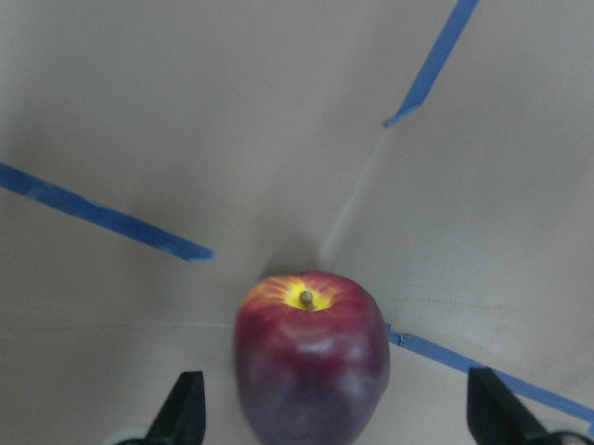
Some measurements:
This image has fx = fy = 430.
Give me the depth of the spot at (151,149). 238 millimetres
Which one is farther, camera-wise: the spot at (514,92) or the spot at (31,122)? the spot at (514,92)
Say which is more distant from the camera: the spot at (508,24) or the spot at (565,361). the spot at (565,361)
How much distance separates the camera from the spot at (58,362)? 257 millimetres
Under 550 millimetres from the camera, the spot at (311,115)? yes
